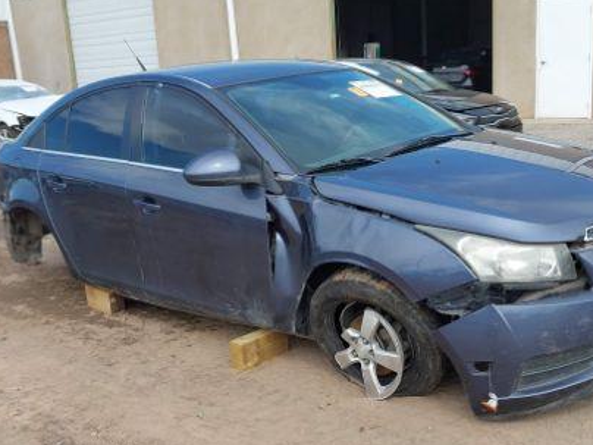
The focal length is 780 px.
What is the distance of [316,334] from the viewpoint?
4025 mm

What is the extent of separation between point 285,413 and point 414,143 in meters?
1.64

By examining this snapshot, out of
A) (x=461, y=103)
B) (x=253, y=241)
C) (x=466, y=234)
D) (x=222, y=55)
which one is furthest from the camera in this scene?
(x=222, y=55)

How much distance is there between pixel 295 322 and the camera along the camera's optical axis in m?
4.10

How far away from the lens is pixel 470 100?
32.6 feet

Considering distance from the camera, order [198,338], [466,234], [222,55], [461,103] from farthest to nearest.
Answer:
[222,55]
[461,103]
[198,338]
[466,234]

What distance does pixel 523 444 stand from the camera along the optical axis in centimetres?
332

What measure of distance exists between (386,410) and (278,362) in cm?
92

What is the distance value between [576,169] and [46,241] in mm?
5827

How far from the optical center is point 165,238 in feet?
15.1

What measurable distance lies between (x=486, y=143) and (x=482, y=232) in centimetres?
124

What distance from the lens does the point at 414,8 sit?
1188 inches

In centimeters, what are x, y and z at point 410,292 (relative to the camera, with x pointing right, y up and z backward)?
(51, -31, -345)

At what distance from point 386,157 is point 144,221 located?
1526mm

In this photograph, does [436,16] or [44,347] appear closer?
[44,347]

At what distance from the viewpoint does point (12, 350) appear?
5.09 meters

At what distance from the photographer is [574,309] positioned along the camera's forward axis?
319 cm

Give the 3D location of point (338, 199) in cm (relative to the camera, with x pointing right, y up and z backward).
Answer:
(20, 11, -373)

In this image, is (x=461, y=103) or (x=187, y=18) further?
(x=187, y=18)

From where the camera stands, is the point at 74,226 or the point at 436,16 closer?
the point at 74,226

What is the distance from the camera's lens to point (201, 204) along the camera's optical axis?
4.31 meters

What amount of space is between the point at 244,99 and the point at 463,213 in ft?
5.17

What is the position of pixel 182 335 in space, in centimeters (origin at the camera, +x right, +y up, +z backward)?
(-73, -73, -506)
